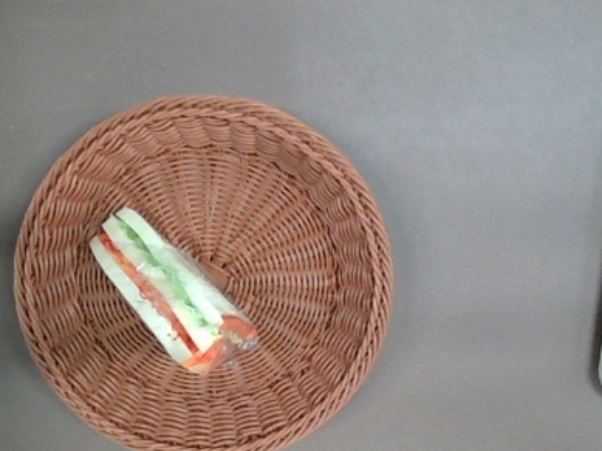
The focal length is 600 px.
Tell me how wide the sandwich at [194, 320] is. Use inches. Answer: Approximately 2.2 in.
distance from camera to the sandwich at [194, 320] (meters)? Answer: Approximately 0.410 m.
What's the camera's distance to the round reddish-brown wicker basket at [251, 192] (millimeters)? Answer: Approximately 495 mm.
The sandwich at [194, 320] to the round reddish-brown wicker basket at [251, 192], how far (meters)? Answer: Approximately 0.136 m.
